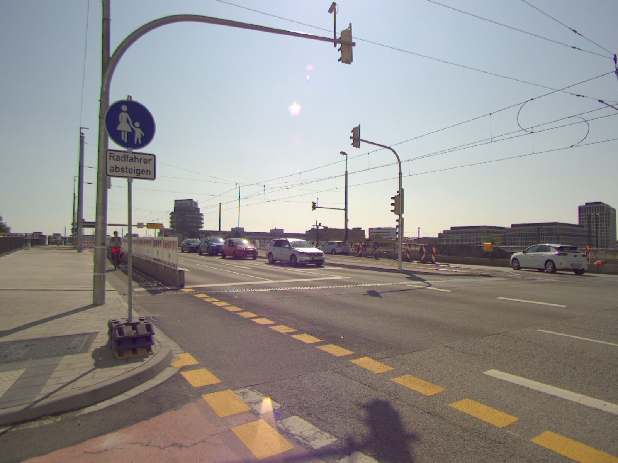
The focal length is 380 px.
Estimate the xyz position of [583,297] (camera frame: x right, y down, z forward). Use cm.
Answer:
(673, 156, 970)

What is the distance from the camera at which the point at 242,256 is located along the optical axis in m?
27.1

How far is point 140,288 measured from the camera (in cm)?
1044

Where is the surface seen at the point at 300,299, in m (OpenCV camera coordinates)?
(-0.21, 1.55, 8.91)

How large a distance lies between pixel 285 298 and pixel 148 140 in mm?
5387

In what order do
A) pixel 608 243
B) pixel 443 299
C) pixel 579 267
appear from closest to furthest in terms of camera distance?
1. pixel 443 299
2. pixel 579 267
3. pixel 608 243

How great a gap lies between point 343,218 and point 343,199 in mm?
2159

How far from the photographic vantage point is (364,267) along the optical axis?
18.1 metres

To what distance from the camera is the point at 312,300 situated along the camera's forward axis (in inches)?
351

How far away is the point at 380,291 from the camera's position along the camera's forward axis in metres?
10.3

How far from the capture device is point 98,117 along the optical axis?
433 cm

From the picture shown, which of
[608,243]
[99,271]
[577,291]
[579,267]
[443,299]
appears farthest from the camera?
[608,243]

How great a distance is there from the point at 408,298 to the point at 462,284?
133 inches

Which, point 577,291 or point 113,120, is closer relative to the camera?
point 113,120

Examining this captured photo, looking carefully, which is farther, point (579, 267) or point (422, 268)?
point (579, 267)

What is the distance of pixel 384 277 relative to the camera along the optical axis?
13659 mm

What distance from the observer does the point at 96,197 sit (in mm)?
7361

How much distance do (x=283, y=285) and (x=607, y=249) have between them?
2965 cm

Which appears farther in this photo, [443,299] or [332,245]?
[332,245]

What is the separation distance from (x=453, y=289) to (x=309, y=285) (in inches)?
161

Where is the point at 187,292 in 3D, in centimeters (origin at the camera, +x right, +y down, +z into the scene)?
(-321, 155, 989)

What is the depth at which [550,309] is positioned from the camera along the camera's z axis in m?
8.15

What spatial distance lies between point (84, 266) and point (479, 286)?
14.6m
